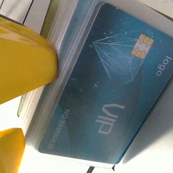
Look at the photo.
how to center the jaws on the blue credit card at (x=117, y=91)? left or right, up or down, how much
(Unit: centimeters) right by 1.0, then up by 2.1
Range to the blue credit card at (x=117, y=91)? (Unit: centimeters) 9.3
